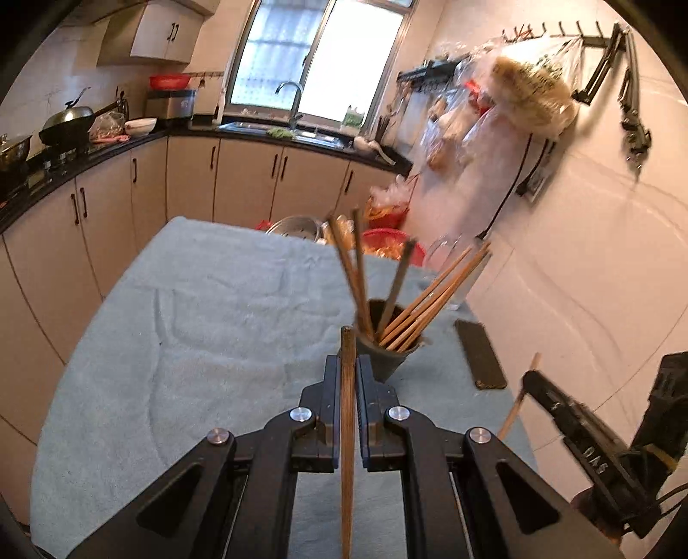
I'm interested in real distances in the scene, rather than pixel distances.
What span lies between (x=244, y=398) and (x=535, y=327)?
1.926 feet

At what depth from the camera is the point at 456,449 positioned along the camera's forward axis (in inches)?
2.63

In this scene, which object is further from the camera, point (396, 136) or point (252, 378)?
point (396, 136)

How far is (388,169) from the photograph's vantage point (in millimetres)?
1329

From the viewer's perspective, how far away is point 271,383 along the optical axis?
30.0cm

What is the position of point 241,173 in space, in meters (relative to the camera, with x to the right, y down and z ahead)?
(-0.573, -0.681, 1.288)

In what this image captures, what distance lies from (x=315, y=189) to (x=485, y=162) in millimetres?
1003

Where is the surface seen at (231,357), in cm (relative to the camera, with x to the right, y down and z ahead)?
(-14.2, 7.9, 30.7)

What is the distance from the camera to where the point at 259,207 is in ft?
4.720

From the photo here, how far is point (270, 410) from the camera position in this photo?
27.3 centimetres

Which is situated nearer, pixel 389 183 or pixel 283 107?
pixel 389 183

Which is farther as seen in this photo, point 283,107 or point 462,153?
point 283,107

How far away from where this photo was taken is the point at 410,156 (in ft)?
4.466

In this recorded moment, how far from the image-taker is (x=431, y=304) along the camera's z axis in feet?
0.958

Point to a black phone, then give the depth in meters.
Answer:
[480, 355], 0.441 meters

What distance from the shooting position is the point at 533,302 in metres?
0.496

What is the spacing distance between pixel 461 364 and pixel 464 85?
0.875 metres

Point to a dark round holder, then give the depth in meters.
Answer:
[389,357], 0.275 meters

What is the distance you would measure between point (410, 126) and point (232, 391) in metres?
1.654
